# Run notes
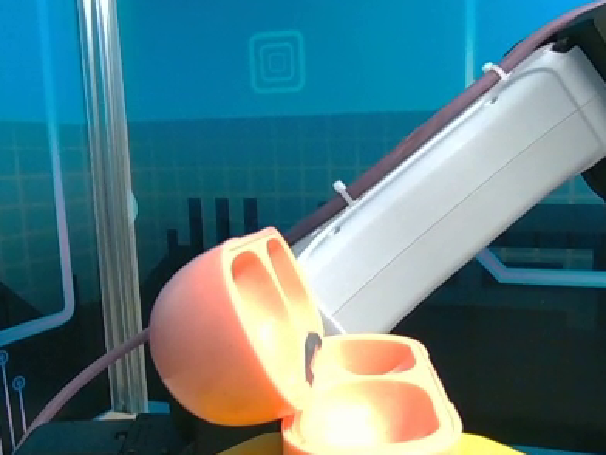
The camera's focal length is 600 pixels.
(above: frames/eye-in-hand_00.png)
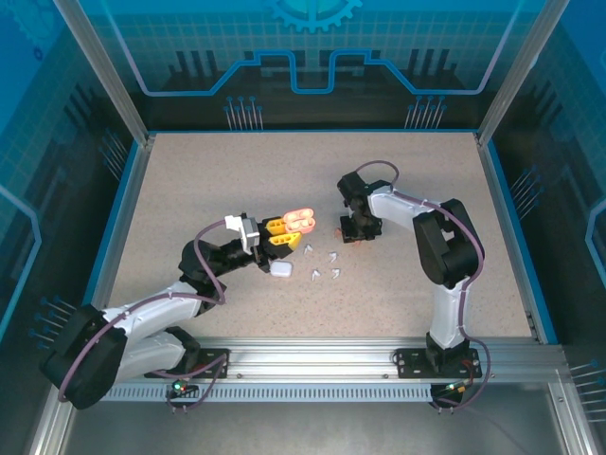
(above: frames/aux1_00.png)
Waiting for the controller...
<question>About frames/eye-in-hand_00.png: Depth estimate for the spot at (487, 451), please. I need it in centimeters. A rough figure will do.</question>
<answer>About 8 centimeters</answer>
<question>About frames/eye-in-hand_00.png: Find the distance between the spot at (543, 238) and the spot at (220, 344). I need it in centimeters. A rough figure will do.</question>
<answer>About 67 centimeters</answer>
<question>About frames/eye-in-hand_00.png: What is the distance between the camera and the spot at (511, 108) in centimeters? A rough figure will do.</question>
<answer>About 26 centimeters</answer>
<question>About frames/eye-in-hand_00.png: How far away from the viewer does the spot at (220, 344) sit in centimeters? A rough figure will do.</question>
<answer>About 7 centimeters</answer>
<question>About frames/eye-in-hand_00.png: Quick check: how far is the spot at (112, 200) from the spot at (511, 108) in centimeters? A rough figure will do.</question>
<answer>About 71 centimeters</answer>
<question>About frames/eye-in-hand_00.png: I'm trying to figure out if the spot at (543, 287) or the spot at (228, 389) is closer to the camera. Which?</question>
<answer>The spot at (228, 389)</answer>
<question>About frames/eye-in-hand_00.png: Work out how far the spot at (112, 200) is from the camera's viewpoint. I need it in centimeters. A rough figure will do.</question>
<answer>About 88 centimeters</answer>
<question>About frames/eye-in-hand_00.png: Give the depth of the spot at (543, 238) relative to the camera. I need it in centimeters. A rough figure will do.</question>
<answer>About 68 centimeters</answer>
